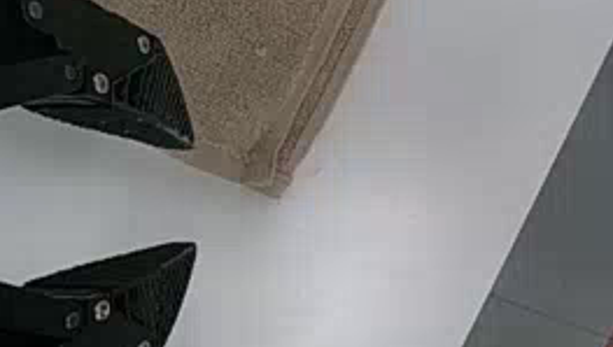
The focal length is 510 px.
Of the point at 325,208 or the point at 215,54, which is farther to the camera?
the point at 325,208

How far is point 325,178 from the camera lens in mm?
285

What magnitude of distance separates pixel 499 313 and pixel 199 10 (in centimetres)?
147.6

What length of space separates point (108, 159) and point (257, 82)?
0.08 meters

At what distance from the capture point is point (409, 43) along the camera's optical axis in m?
0.28

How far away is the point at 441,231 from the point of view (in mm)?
321

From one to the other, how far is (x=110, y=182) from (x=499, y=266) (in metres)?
0.25

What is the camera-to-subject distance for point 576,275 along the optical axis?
5.123 ft

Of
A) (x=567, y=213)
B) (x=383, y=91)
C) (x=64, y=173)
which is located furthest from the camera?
(x=567, y=213)

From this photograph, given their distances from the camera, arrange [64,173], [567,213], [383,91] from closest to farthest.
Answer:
[64,173]
[383,91]
[567,213]

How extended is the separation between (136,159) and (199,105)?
39 mm

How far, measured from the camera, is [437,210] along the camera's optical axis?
1.036ft

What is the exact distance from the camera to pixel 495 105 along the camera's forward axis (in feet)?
1.03

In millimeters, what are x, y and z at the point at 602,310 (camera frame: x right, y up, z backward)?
(1046, -486, -1654)

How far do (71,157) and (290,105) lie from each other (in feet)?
0.34

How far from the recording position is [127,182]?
0.828 ft

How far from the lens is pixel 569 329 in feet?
5.29

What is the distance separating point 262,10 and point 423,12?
0.09 m

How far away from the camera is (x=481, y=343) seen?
147.4 cm

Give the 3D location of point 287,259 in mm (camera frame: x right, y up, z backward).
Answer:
(-10, -49, -289)

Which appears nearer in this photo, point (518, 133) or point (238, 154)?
point (238, 154)

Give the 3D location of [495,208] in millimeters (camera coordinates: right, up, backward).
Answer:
(129, -24, -331)

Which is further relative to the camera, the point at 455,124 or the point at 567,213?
the point at 567,213
